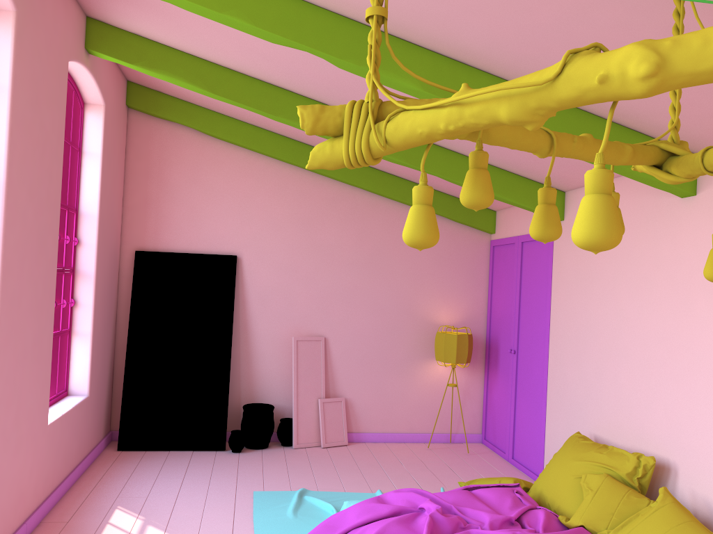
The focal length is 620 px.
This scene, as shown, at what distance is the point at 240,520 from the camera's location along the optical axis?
16.2 feet

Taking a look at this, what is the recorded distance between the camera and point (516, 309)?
22.9 ft

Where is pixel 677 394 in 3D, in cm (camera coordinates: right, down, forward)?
(224, 84, 431)

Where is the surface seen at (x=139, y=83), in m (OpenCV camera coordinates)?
(-2.45, -2.16, 6.98)

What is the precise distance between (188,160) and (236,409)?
9.81ft

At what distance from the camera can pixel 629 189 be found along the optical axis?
196 inches

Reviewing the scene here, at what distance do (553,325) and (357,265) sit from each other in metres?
2.51

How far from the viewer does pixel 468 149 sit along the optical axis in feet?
18.6

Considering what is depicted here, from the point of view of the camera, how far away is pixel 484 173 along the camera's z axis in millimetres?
1810

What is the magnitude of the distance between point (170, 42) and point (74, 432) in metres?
3.58

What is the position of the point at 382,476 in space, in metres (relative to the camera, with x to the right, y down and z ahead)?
(0.26, 2.05, 6.24)

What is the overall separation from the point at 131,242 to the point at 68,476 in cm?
275

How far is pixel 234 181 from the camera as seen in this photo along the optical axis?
7344 millimetres

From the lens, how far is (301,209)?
7.47m

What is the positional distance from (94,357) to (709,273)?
18.6 feet

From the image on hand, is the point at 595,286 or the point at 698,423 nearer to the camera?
the point at 698,423

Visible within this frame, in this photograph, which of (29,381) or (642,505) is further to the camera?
(29,381)

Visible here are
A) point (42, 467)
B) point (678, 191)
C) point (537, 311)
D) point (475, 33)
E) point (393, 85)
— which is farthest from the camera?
point (537, 311)

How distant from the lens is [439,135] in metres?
1.58

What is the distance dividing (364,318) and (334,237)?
1056mm

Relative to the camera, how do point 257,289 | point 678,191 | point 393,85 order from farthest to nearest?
1. point 257,289
2. point 678,191
3. point 393,85

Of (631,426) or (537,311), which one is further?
(537,311)

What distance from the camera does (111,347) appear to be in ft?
22.8
